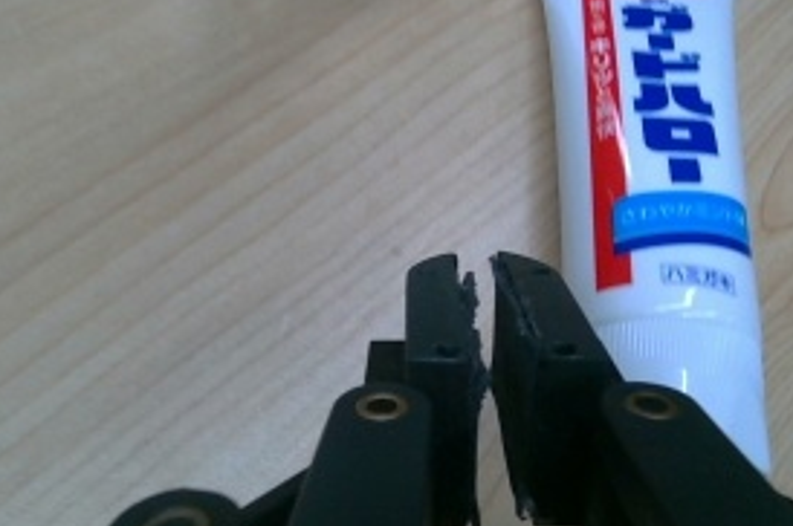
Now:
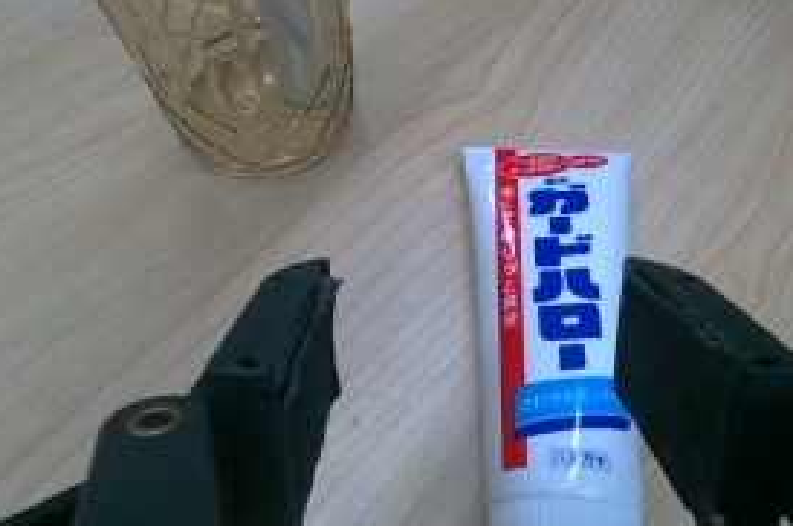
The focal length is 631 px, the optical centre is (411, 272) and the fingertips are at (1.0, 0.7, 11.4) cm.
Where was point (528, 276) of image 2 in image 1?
[626, 85]
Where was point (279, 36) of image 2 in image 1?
out of view
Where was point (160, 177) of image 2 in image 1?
out of view
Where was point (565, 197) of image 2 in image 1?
[666, 17]
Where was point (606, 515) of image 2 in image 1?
[726, 340]
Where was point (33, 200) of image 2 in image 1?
out of view
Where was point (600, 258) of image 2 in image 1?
[710, 78]
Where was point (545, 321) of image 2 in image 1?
[650, 132]
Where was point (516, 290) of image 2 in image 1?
[612, 99]
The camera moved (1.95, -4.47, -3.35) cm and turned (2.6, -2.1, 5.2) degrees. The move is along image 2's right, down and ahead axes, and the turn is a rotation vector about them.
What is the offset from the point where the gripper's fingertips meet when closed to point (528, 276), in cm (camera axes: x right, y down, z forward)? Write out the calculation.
In image 1: (626, 85)
Lens distortion: small
Without the rotation = (626, 85) rotated by (-2.6, 2.1, -5.2) degrees = (632, 94)
Disparity in y = 94 − 276 = -182 px
Pixels from centre = 94 − 272 = -178 px
Depth = (focal length × move down − pixels from centre × move ahead) ÷ disparity = (631 × (-4.47) − (-178) × (-3.35)) ÷ (-182) = (-2820.57 − 596.3) ÷ (-182) = -3416.87 ÷ (-182) = 18.8 cm
Right of the camera = (x − centre x) × depth ÷ focal length = (528 − 411) × 18.8 ÷ 631 = 3.5 cm
Down from the camera = (y − centre y) × depth ÷ focal length = (276 − 272) × 18.8 ÷ 631 = 0.1 cm
Offset = (right, down, depth) − fingertips = (3.5, 0.1, 18.8) − (1.0, 0.7, 11.4) = (2.5, -0.6, 7.4) cm
Is that point where the fingertips would close? no
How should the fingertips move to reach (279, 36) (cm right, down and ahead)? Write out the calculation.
In image 1: out of view, so can't triangulate
Depth ≈ 19.1 cm
Right of the camera = (x − centre x) × depth ÷ focal length = (279 − 411) × 19.1 ÷ 631 = -4.0 cm
Down from the camera = (y − centre y) × depth ÷ focal length = (36 − 272) × 19.1 ÷ 631 = -7.1 cm
Offset = (right, down, depth) − fingertips = (-4.0, -7.1, 19.1) − (1.0, 0.7, 11.4) = (-5.0, -7.8, 7.7) cm
Is that point where the fingertips would close? no
